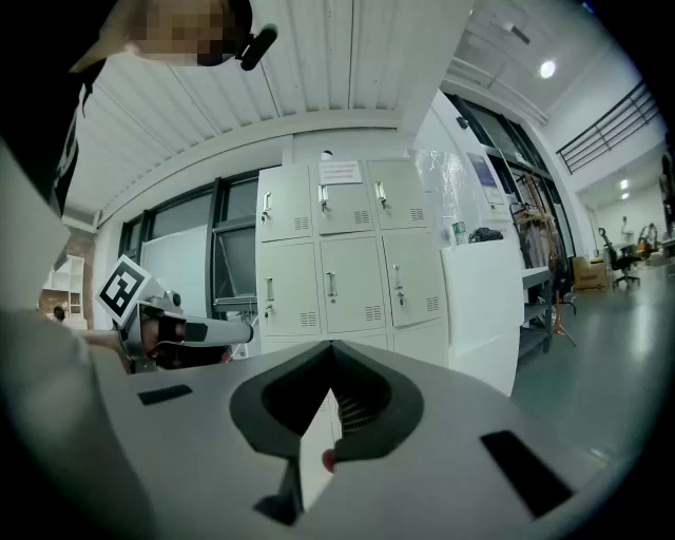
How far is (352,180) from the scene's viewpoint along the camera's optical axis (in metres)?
0.759

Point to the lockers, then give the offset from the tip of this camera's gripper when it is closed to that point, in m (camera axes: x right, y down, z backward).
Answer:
(343, 264), offset (0.040, -0.063, -0.606)

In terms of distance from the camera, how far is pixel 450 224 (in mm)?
723

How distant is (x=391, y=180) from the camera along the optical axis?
76.3cm

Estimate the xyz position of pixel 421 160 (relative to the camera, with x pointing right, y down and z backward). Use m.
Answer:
(0.532, -0.658, -0.814)

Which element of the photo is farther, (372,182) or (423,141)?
(423,141)

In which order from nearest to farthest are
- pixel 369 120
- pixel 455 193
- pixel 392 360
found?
pixel 392 360
pixel 455 193
pixel 369 120

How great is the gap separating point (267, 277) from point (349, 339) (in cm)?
47.0

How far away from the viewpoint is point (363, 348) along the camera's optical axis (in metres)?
0.095

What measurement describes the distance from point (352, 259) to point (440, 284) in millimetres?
445

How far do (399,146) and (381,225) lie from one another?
4.145 feet

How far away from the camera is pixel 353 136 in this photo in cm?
137.0

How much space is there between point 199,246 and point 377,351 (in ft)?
7.415

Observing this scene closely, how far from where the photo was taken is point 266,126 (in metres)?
1.247

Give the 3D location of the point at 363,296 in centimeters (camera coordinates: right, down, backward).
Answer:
(12.2, 13.6, -69.2)

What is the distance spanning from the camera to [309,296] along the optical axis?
69.7cm

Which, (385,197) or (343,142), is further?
(343,142)

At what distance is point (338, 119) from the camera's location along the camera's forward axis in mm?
1278
